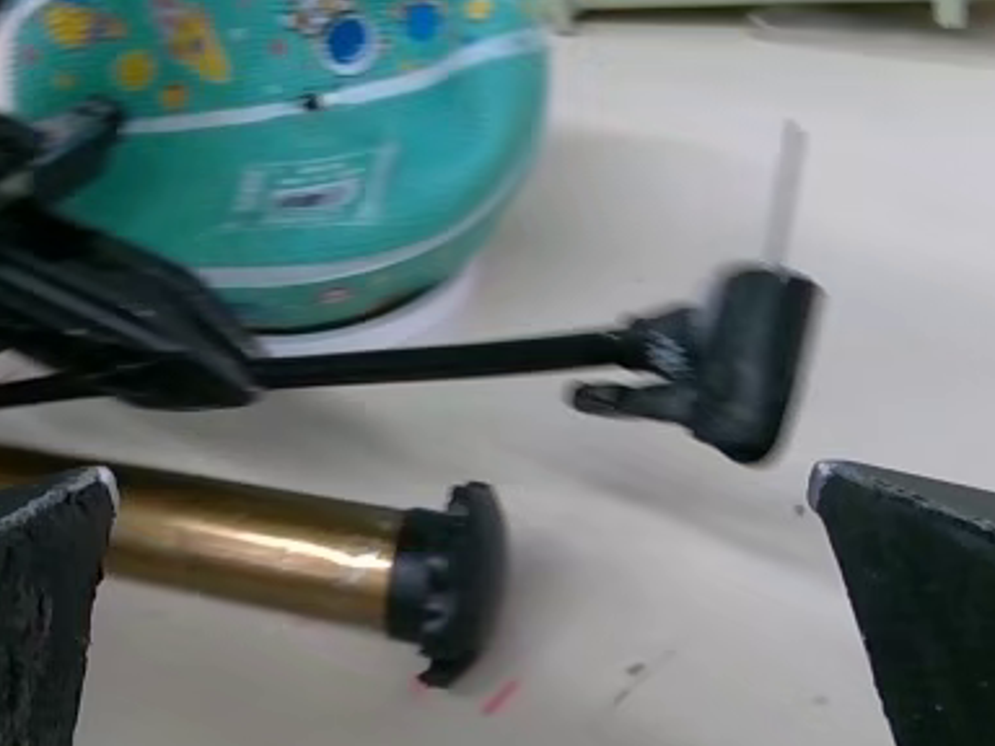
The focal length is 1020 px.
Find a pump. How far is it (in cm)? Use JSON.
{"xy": [182, 534], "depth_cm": 24.8}
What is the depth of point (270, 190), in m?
0.31
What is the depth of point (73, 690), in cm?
9.0
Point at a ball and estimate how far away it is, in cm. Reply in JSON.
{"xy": [288, 55], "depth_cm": 30.8}
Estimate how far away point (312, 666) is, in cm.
23.5
